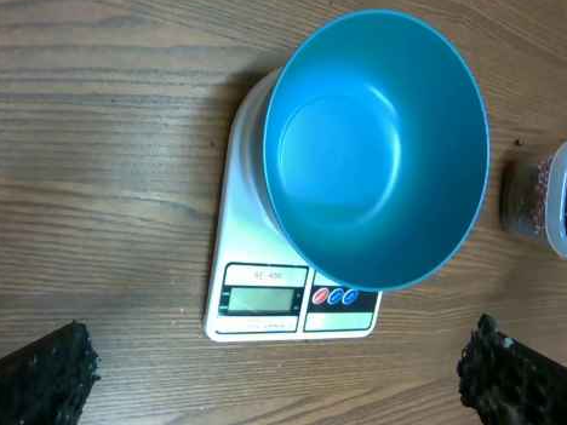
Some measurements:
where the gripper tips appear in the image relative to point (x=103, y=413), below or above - Above
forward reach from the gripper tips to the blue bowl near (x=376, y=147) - 8.9 inches
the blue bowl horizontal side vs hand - Right
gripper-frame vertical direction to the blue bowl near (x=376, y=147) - Down
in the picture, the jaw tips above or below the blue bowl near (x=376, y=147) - Below
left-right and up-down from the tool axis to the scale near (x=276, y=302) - 0.3 inches left and 5.0 inches down
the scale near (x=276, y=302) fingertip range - 8.4 inches
